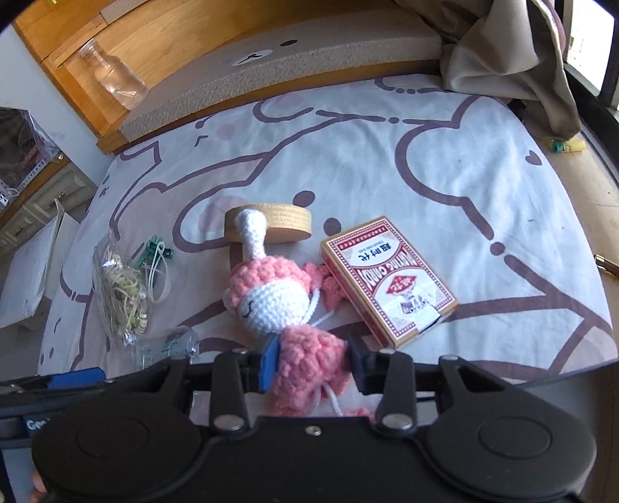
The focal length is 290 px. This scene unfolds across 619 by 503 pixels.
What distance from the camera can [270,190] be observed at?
0.897 feet

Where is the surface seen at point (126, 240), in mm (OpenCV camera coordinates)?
(-238, -36, 306)

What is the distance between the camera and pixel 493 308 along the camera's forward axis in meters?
0.176

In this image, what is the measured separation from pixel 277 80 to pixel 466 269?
1.145ft

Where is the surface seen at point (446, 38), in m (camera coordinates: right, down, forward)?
(0.193, -0.340, 0.292)

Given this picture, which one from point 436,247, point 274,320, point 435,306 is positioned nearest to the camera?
point 274,320

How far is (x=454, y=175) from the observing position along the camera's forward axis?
0.770 feet

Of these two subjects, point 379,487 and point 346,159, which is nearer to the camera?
point 379,487

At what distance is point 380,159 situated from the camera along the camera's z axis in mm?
261

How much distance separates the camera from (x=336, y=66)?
324mm

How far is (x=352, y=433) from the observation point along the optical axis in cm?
5.4

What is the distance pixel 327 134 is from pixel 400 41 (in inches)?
7.16

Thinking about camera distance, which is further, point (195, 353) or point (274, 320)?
point (195, 353)

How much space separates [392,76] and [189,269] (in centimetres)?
36.5

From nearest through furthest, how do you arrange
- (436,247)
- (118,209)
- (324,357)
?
1. (324,357)
2. (436,247)
3. (118,209)

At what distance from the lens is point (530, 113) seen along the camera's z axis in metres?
0.297

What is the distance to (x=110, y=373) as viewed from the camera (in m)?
0.225

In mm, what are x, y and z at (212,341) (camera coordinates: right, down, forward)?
(-81, 58, 213)

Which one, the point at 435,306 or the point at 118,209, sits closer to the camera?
the point at 435,306

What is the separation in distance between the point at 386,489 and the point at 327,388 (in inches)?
3.39

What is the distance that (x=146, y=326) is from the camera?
0.234 meters

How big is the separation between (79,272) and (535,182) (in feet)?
1.899
